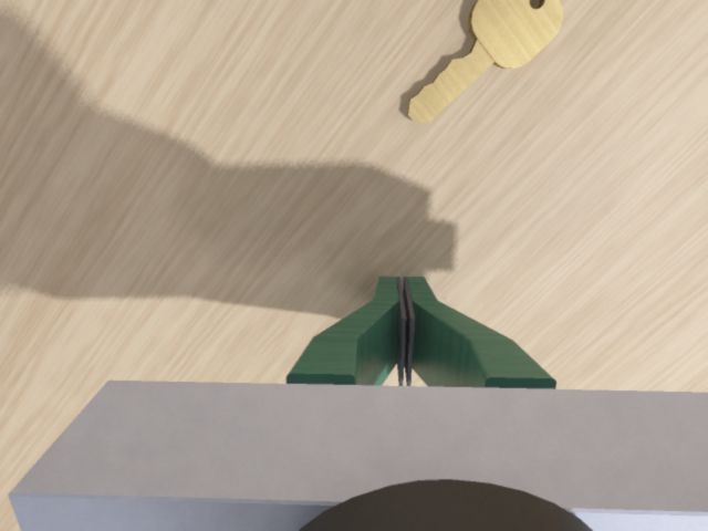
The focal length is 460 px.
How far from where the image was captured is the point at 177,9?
11.8cm

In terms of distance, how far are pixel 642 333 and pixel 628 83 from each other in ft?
0.263

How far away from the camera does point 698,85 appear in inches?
4.97

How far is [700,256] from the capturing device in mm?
144

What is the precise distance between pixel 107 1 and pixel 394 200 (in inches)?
3.56

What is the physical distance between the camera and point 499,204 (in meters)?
0.138

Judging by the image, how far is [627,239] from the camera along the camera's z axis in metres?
0.142

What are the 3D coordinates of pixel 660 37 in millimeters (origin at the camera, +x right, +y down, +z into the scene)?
(81, -60, 122)

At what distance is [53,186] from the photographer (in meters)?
0.134

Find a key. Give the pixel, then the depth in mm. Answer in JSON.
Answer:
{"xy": [493, 43], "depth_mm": 118}

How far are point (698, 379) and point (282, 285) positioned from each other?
0.147 m

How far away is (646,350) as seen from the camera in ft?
0.513

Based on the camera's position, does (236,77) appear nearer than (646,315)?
Yes

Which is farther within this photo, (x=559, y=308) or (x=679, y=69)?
(x=559, y=308)

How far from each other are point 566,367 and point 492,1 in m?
0.116

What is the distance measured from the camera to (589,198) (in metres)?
0.137

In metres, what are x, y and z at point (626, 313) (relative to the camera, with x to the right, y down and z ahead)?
(0.089, 0.016, 0.151)
